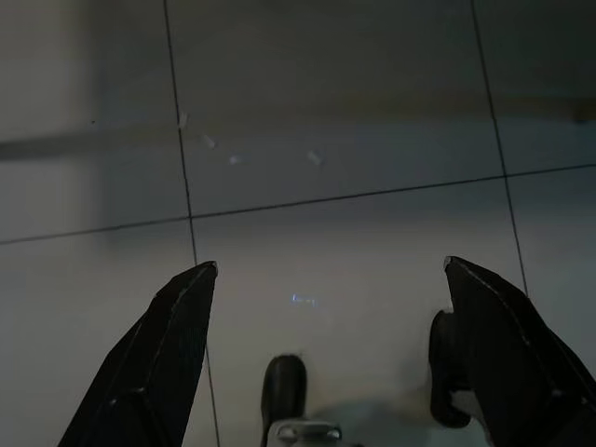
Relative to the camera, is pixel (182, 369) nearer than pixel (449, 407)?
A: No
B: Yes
B
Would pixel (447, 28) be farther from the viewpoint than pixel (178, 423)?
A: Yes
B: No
A
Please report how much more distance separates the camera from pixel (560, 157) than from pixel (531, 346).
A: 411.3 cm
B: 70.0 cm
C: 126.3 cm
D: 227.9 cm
B
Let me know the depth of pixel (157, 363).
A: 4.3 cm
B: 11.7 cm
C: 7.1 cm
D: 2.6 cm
C
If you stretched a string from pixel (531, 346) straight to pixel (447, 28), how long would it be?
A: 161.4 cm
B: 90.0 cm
B
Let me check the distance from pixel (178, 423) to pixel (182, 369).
1.1 cm
